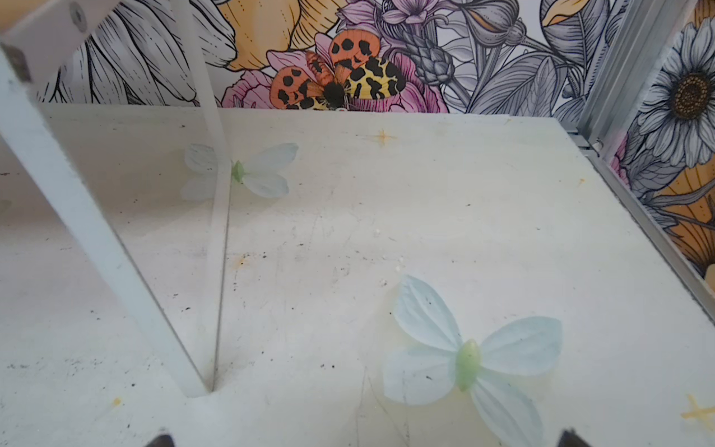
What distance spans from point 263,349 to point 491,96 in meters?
0.37

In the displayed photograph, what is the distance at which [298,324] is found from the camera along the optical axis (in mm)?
228

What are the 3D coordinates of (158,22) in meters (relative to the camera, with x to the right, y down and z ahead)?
(-0.200, -0.189, 0.393)

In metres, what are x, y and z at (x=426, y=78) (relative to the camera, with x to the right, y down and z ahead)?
(0.078, -0.152, 0.430)

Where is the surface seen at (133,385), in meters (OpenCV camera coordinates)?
(-0.119, 0.081, 0.199)

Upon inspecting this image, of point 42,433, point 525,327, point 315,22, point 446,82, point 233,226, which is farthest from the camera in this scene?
point 446,82

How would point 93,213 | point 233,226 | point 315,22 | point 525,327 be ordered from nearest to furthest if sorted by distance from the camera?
point 93,213, point 525,327, point 233,226, point 315,22

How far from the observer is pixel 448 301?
243mm

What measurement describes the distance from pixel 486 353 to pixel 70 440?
0.22 metres

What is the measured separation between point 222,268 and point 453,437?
17.4cm

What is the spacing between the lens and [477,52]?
41.3 cm

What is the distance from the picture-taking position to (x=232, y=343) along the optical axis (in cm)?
21.8

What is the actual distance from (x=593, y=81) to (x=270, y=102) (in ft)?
1.22

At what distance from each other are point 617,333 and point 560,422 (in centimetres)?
7.6

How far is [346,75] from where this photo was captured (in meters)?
0.43

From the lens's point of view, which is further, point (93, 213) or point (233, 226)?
point (233, 226)

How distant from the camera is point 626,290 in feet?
0.83

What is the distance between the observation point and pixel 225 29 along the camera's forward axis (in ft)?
1.31

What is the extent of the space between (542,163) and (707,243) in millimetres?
152

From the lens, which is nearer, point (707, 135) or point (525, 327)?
point (525, 327)

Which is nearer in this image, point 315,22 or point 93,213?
point 93,213

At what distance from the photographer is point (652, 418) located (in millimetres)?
193

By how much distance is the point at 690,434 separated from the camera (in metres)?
0.19
